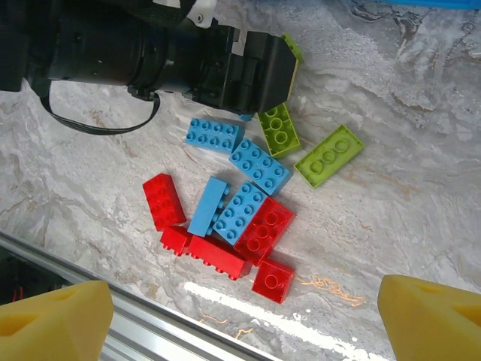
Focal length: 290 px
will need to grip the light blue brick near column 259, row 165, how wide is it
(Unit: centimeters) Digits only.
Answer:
3.1
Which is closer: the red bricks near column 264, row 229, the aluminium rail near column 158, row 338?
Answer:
red bricks
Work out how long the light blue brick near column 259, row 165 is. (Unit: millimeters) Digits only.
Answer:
66
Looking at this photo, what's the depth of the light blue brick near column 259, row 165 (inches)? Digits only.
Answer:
12.2
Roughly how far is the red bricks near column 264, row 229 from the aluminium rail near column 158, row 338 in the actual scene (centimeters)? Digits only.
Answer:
19.1
